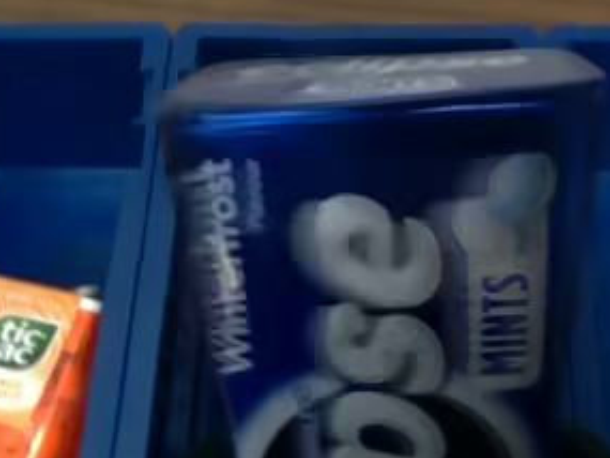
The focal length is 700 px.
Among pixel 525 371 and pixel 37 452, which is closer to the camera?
pixel 525 371

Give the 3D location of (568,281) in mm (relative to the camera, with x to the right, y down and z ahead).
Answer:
(27, 5, 69)

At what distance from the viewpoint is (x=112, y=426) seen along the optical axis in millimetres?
161

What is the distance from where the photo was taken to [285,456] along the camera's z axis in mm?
77

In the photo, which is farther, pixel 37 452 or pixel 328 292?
pixel 37 452

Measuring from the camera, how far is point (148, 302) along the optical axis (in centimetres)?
17.0

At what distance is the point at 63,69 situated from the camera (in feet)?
0.690

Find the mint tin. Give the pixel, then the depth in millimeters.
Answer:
[373, 309], 70 millimeters

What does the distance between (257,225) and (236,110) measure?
0.011m

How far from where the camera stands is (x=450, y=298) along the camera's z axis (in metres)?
0.068

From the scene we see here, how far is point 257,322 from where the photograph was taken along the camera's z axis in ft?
0.238

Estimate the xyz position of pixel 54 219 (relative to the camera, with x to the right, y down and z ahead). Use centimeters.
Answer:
(-8.8, -0.4, 26.6)

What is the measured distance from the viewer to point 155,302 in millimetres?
170

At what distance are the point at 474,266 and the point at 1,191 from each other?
239 millimetres

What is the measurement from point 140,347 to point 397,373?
10.6cm

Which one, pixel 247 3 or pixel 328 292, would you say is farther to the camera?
pixel 247 3

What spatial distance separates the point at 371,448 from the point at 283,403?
0.011 meters

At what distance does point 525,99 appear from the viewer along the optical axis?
0.061 metres
